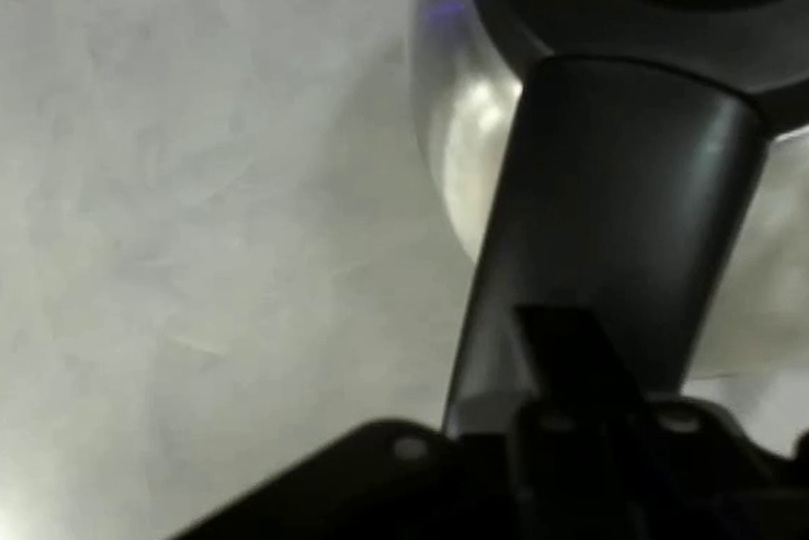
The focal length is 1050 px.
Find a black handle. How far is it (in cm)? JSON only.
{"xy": [624, 185], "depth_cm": 17.5}
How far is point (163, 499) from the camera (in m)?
0.44
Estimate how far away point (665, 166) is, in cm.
17.3
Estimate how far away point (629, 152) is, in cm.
17.5
